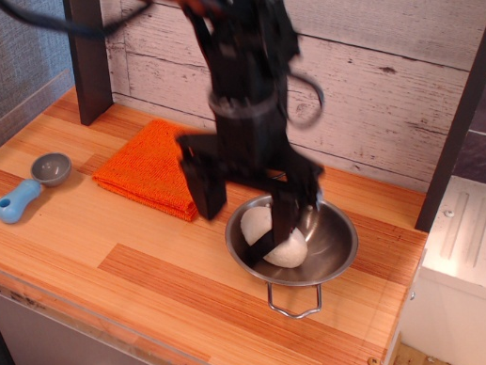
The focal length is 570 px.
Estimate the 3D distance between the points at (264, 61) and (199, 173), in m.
0.10
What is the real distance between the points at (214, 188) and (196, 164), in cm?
3.0
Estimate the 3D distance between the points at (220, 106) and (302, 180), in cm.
7.3
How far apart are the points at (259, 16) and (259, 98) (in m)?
0.06
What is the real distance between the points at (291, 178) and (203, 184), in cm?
6.3
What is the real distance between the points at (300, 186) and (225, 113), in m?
0.07
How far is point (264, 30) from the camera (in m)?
0.28
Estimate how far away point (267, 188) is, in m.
0.37
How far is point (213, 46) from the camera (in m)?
0.31
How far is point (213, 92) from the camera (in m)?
0.33
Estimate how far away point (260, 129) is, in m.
0.34
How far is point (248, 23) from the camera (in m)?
0.32
